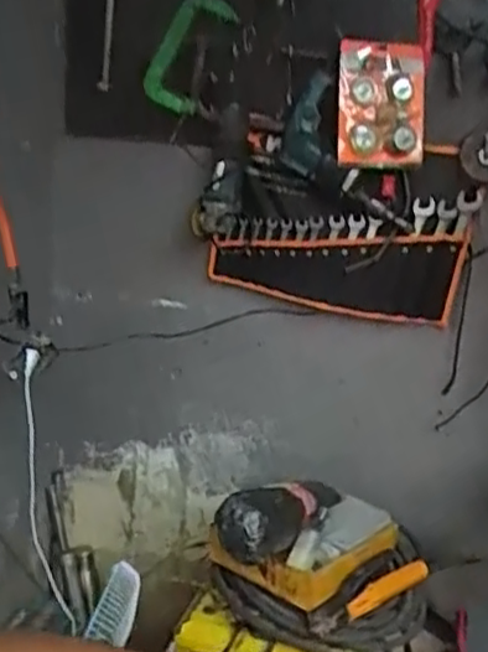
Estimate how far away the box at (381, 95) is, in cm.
141.4
